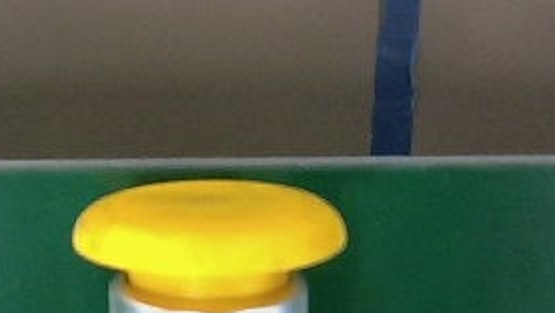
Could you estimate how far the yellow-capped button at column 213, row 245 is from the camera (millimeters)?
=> 134
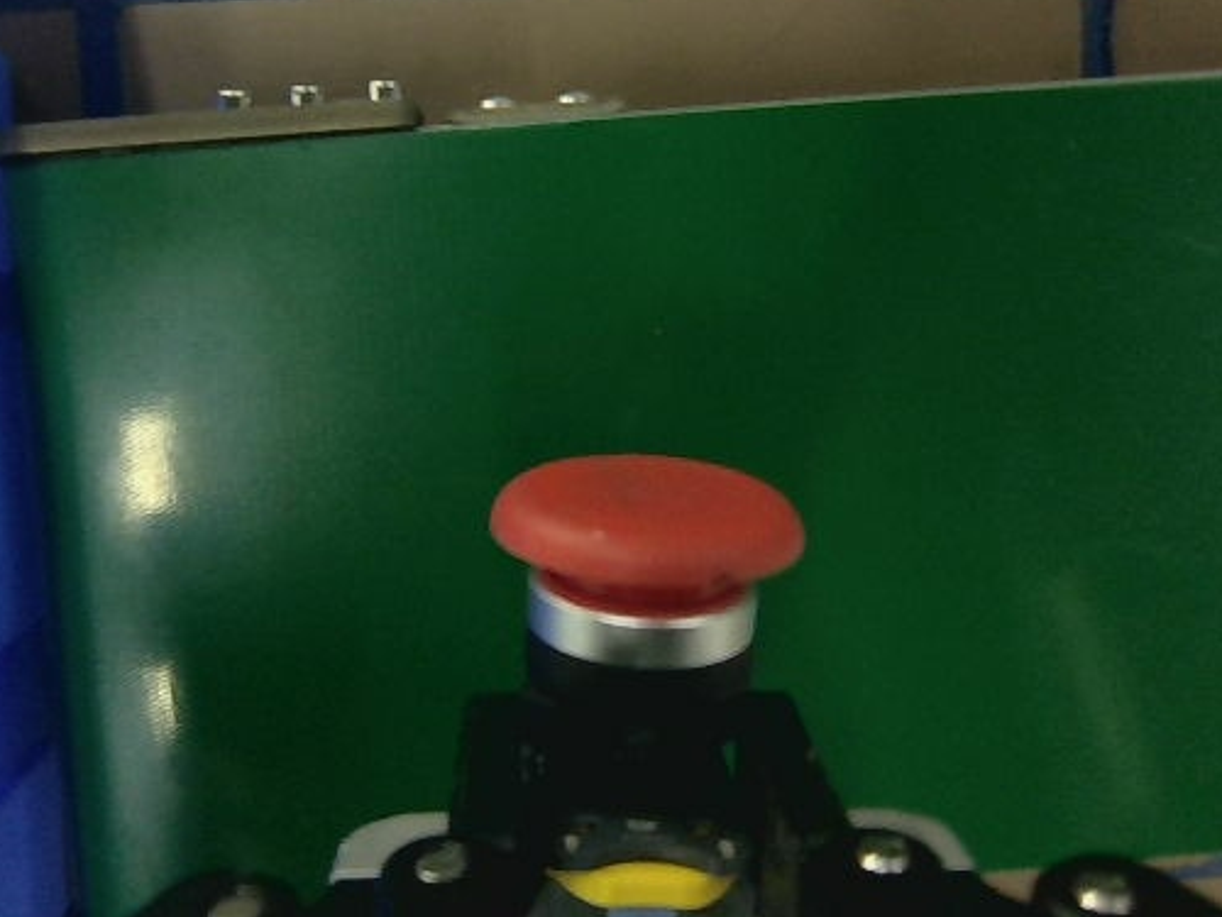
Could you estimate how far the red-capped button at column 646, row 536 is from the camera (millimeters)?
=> 147
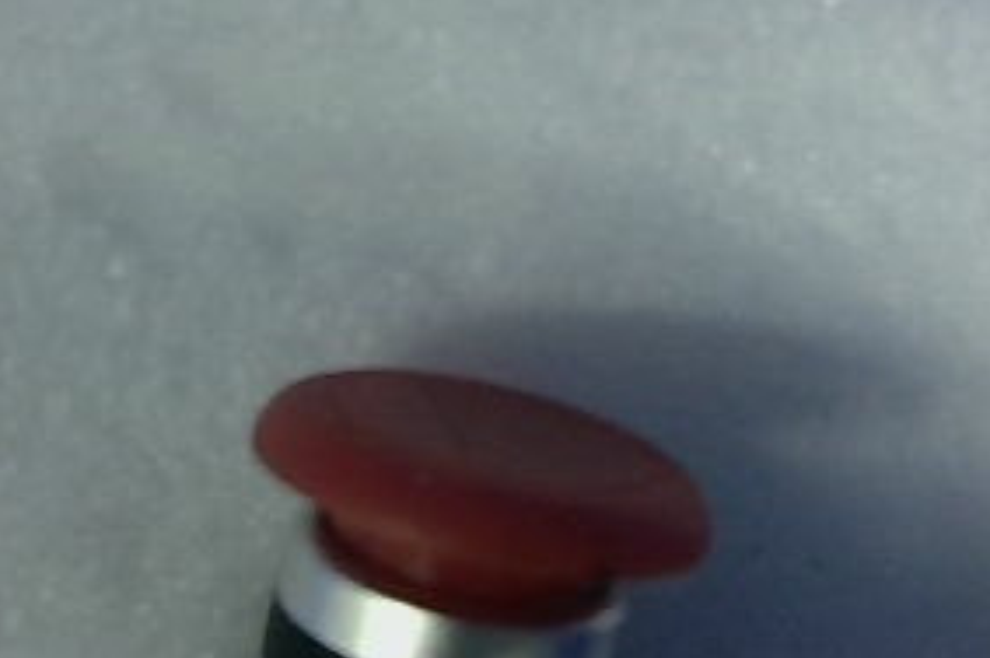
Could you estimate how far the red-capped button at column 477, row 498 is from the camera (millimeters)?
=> 131
